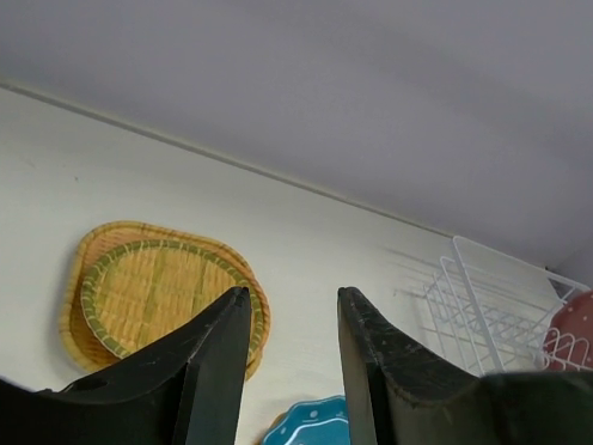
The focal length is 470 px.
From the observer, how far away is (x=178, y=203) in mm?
622

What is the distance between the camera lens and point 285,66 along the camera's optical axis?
0.694 m

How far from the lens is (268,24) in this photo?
2.135ft

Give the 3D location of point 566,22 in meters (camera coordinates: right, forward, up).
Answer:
(0.391, 0.673, 0.290)

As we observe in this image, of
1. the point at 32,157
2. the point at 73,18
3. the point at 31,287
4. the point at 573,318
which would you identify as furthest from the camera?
the point at 573,318

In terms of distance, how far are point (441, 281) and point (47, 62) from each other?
0.682 meters

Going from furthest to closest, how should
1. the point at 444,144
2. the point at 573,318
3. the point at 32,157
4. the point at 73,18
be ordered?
the point at 444,144
the point at 573,318
the point at 73,18
the point at 32,157

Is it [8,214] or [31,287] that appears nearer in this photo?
[31,287]

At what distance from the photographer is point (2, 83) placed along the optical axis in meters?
0.664

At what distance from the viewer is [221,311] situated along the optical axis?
0.116 m

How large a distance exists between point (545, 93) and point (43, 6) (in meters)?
0.741

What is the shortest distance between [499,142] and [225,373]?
81.3cm

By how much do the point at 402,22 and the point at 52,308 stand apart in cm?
56.7

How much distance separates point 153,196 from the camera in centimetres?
61.0

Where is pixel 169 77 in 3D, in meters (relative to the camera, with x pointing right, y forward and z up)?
(-0.184, 0.690, 0.209)

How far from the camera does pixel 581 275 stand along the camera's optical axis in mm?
963

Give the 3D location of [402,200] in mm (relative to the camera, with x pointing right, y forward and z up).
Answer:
(200, 880, 41)

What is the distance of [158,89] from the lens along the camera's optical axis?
70.1 centimetres

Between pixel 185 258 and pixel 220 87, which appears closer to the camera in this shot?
pixel 185 258

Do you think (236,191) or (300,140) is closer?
(236,191)

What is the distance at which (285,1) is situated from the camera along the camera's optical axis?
24.88 inches

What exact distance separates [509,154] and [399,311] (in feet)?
1.230

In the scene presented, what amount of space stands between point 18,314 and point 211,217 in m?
0.271
